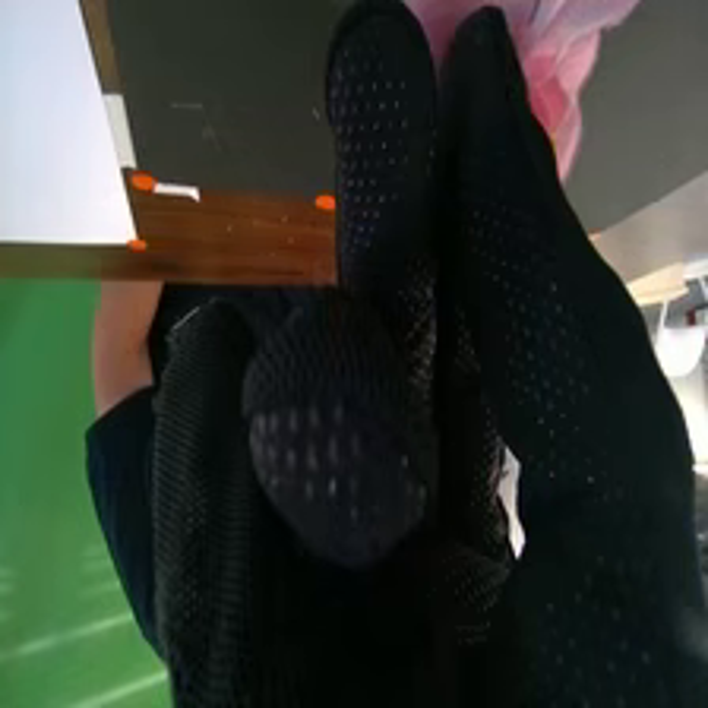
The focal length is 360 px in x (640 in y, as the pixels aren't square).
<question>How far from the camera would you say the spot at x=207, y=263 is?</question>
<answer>Roughly 30.0 centimetres</answer>
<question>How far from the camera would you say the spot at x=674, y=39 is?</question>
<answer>Roughly 17.9 centimetres</answer>
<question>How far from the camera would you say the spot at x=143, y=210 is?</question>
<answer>Roughly 22.4 centimetres</answer>
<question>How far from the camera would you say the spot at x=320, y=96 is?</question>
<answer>Roughly 16.8 centimetres</answer>
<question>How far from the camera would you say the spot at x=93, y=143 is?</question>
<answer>Roughly 17.3 centimetres</answer>
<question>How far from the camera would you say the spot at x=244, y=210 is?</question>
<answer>Roughly 23.9 centimetres</answer>
